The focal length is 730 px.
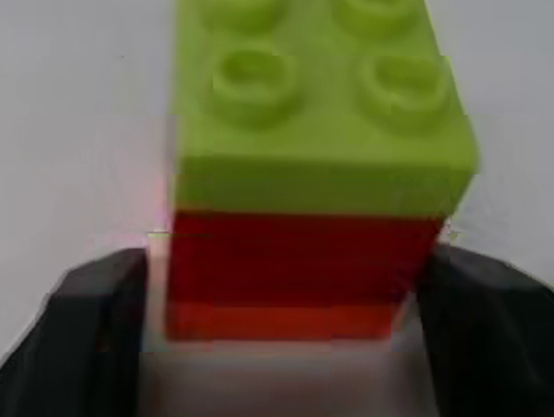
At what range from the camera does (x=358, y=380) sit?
0.101 m

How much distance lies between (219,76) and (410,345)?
0.051m

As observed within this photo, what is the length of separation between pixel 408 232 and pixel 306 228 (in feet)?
0.041

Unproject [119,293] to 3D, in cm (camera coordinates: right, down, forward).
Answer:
(-1.9, 1.0, 8.5)

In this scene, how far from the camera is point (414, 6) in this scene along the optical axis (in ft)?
0.305

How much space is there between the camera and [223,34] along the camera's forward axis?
0.282 ft

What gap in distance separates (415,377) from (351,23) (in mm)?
48

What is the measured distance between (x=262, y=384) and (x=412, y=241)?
28 millimetres

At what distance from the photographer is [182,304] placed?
0.097 m

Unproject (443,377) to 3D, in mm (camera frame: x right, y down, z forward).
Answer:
(21, 21, 93)

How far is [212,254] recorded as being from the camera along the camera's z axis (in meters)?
0.088

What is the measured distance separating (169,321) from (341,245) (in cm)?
2.8

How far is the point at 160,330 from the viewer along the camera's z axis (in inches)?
4.03

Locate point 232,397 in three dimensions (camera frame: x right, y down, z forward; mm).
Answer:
(-6, 25, 96)

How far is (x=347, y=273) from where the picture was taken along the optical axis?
9.3 cm

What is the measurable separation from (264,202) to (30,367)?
30 mm

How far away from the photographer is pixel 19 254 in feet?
0.338

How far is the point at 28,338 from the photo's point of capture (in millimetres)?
74
